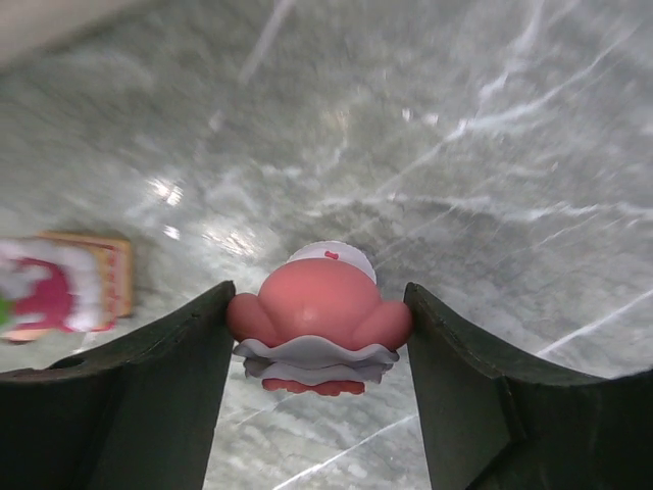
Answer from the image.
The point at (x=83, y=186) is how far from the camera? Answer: 7.5 inches, roughly.
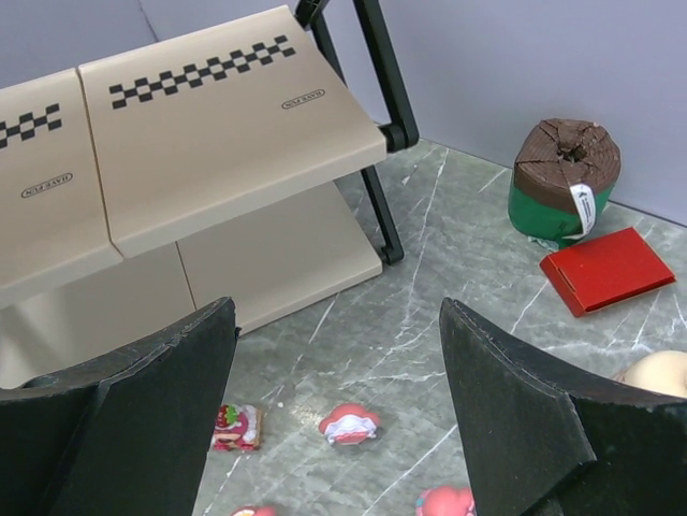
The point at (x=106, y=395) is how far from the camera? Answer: 2.8 inches, roughly.
